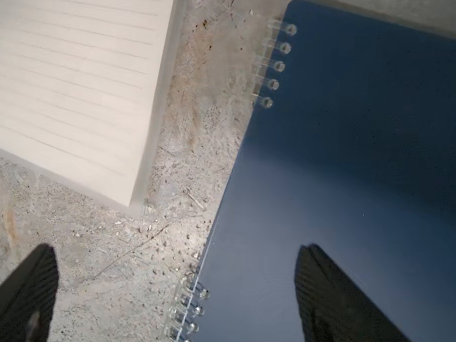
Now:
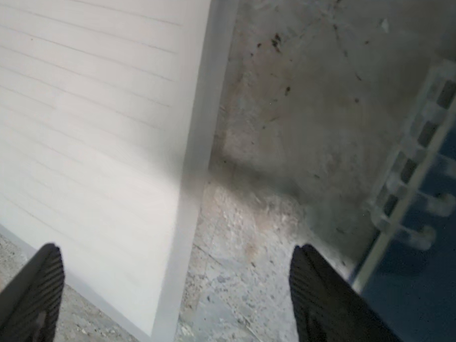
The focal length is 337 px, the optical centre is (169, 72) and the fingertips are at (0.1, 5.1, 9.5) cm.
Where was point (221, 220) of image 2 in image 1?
[175, 127]
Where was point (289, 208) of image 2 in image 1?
[211, 111]
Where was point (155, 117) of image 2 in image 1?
[141, 67]
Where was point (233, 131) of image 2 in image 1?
[183, 72]
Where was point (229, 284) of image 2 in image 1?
[179, 168]
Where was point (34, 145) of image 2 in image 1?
[59, 97]
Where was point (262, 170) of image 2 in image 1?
[197, 92]
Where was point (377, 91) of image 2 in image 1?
[250, 43]
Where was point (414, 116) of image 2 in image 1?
[262, 47]
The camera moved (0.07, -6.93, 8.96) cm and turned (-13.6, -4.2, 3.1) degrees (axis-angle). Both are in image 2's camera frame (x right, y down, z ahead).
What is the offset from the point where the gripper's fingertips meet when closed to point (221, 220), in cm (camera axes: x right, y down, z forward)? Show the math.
In image 1: (175, 127)
Lens distortion: small
Corrected for the turn = (175, 127) rotated by (13.6, 4.2, -3.1) degrees = (200, 45)
Disparity in y = 45 − 220 = -175 px
Pixels from centre = 45 − 72 = -27 px
Depth = (focal length × move down − pixels from centre × move ahead) / disparity = (337 × (-6.93) − (-27) × 8.96) / (-175) = (-2335.41 − (-241.92)) / (-175) = -2093.49 / (-175) = 12.0 cm
Right of the camera ≈ 1.8 cm
Down from the camera ≈ 4.9 cm
From the fingertips = (right, down, depth) − fingertips = (1.8, 4.9, 12.0) − (0.1, 5.1, 9.5) = (1.7, -0.2, 2.5) cm
Would closing now pinch that exact spot? no
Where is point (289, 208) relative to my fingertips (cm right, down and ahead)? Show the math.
In image 1: (211, 111)
Lens distortion: small
Corrected for the turn = (211, 111) rotated by (13.6, 4.2, -3.1) degrees = (236, 28)
Disparity in y = 28 − 208 = -180 px
Pixels from centre = 28 − 72 = -44 px
Depth = (focal length × move down − pixels from centre × move ahead) / disparity = (337 × (-6.93) − (-44) × 8.96) / (-180) = (-2335.41 − (-394.24)) / (-180) = -1941.17 / (-180) = 10.8 cm
Right of the camera ≈ 3.8 cm
Down from the camera ≈ 4.0 cm
From the fingertips = (right, down, depth) − fingertips = (3.8, 4.0, 10.8) − (0.1, 5.1, 9.5) = (3.7, -1.1, 1.3) cm
Would closing now pinch that exact spot? no
